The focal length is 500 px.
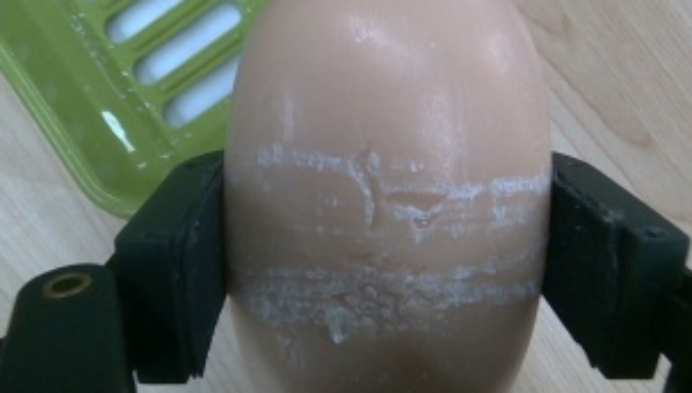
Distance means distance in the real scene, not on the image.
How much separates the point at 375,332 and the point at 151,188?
0.327 ft

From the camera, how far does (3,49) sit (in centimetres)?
14.2

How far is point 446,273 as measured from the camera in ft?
0.253

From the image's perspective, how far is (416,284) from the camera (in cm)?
7.7

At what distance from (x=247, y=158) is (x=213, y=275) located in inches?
0.79

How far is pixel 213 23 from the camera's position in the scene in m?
0.161

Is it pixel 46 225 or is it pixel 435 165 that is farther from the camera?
pixel 46 225

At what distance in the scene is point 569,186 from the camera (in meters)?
0.083

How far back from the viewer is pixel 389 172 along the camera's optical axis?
0.243 ft

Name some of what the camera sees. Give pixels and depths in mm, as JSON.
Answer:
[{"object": "peach-coloured oval soap bar", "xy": [387, 195], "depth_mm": 74}, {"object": "green dish", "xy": [97, 23], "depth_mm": 162}]

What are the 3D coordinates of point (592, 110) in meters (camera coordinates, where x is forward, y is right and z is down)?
(0.169, 0.085, -0.030)

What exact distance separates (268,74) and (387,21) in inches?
0.81

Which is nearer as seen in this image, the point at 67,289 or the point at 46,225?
the point at 67,289

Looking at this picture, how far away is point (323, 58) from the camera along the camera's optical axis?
0.075 m

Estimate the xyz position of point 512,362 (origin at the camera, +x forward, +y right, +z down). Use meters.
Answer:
(0.086, 0.029, 0.028)

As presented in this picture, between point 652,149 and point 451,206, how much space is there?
131 millimetres

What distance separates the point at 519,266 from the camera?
0.082 m

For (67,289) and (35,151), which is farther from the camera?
(35,151)
